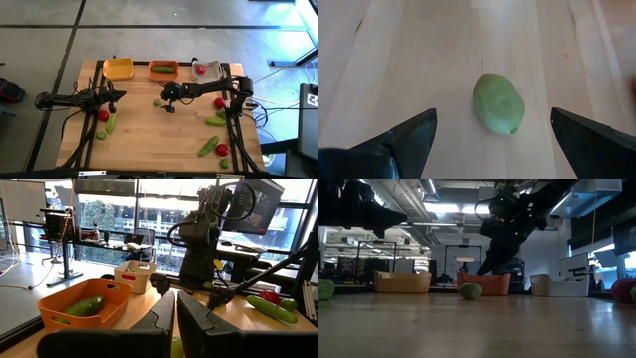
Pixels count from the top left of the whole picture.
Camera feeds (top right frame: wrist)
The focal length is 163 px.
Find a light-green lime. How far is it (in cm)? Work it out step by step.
Location: (497, 103)
Endpoints: (479, 78), (517, 129)
Size in the image = sqrt((517 - 479)**2 + (129 - 78)**2) = 64 px
Physical size ~ 5.8 cm
Depth = focal length * physical size / size in the image = 163 * 5.8 / 64 = 14.8 cm
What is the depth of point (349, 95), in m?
0.175
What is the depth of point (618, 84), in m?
0.187
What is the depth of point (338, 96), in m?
0.175
